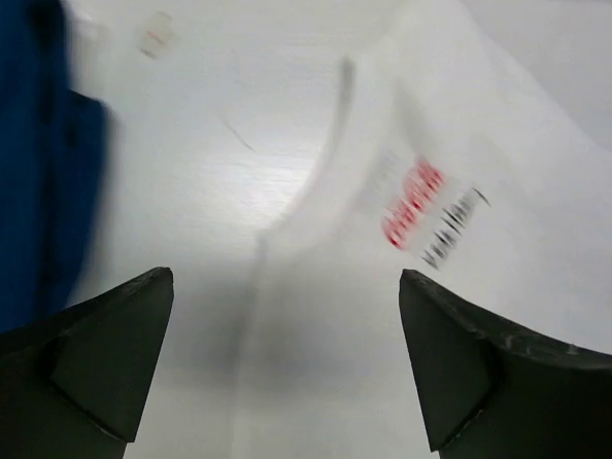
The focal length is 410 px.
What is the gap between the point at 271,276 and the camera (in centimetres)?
28.4

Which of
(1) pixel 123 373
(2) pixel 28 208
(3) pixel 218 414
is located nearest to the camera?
(1) pixel 123 373

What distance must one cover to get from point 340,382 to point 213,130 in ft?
0.654

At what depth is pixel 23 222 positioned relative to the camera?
0.203m

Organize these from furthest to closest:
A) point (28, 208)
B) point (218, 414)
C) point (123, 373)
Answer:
point (218, 414), point (28, 208), point (123, 373)

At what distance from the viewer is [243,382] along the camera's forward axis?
0.281 meters

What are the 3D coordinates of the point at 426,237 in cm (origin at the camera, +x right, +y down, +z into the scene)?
(8.6, 0.6, 29.0)

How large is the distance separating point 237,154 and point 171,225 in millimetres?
68

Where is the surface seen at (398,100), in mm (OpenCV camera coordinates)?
(66, -93, 293)

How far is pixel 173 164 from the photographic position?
0.930 ft

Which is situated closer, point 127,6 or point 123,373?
point 123,373

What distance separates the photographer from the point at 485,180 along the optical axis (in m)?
0.294

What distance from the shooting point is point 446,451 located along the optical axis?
0.332 ft

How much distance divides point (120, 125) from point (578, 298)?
352 millimetres

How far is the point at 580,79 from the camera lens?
300 millimetres

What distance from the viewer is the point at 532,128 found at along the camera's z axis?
0.297 meters

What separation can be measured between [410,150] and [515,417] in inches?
9.57

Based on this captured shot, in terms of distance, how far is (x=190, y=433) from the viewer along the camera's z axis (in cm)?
27.8

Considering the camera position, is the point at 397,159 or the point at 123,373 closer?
the point at 123,373

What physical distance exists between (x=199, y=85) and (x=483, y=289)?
0.819ft

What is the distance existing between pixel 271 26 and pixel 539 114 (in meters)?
0.206

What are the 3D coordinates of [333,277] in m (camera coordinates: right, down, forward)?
(0.019, 0.034, 0.286)
